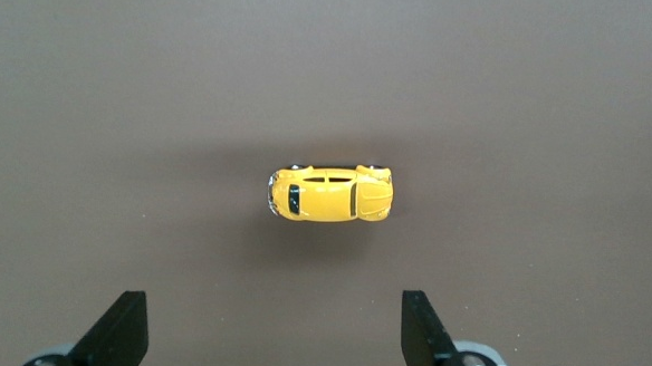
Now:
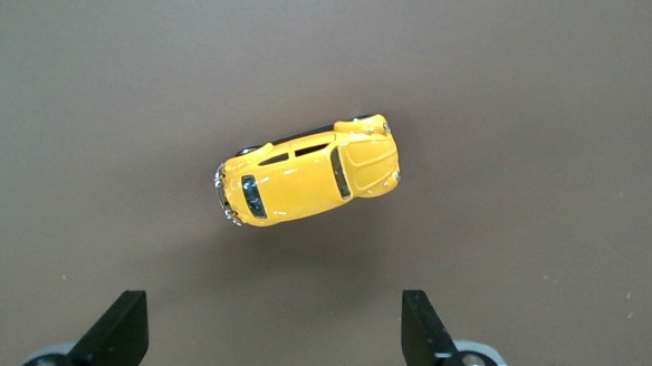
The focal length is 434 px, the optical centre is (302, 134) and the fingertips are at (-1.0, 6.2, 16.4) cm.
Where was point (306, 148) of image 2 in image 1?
[337, 178]
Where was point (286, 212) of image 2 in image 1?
[309, 214]
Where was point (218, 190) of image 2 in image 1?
[269, 187]
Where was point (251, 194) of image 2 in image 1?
[293, 197]
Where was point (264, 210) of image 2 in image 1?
[298, 209]
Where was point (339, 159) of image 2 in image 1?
[356, 191]
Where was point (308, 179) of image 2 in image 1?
[333, 198]
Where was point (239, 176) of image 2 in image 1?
[288, 183]
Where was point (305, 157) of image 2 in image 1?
[335, 183]
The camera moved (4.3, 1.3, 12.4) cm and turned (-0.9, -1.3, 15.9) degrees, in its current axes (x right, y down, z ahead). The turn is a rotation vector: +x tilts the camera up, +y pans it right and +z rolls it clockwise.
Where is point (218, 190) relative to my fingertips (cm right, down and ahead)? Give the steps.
In image 1: (269, 187)
Lens distortion: small
Corrected for the turn = (269, 187) rotated by (0.9, 1.3, -15.9) degrees = (294, 186)
Disparity in x = 294 - 218 = 76 px
Pixels from centre = 294 - 302 = -8 px
Depth = (focal length × move right - pixels from centre × move ahead) / disparity = (434 × 4.3 - (-8) × 12.4) / 76 = (1866.2 - (-99.2)) / 76 = 1965.4 / 76 = 25.9 cm
Right of the camera = (x - centre x) × depth / focal length = (218 - 302) × 25.9 / 434 = -5.0 cm
Down from the camera = (y - centre y) × depth / focal length = (190 - 134) × 25.9 / 434 = 3.3 cm
Offset = (right, down, depth) - fingertips = (-5.0, 3.3, 25.9) - (-1.0, 6.2, 16.4) = (-4.0, -2.9, 9.5) cm
Between the fingers? no
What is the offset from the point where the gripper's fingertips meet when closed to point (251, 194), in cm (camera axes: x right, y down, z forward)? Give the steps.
In image 1: (293, 197)
Lens distortion: small
Corrected for the turn = (293, 197) rotated by (0.9, 1.3, -15.9) degrees = (319, 189)
Disparity in x = 319 - 251 = 68 px
Pixels from centre = 319 - 302 = 17 px
Depth = (focal length × move right - pixels from centre × move ahead) / disparity = (434 × 4.3 - 17 × 12.4) / 68 = (1866.2 - 210.8) / 68 = 1655.4 / 68 = 24.3 cm
Right of the camera = (x - centre x) × depth / focal length = (251 - 302) × 24.3 / 434 = -2.9 cm
Down from the camera = (y - centre y) × depth / focal length = (194 - 134) × 24.3 / 434 = 3.4 cm
Offset = (right, down, depth) - fingertips = (-2.9, 3.4, 24.3) - (-1.0, 6.2, 16.4) = (-1.9, -2.8, 7.9) cm
Between the fingers? no
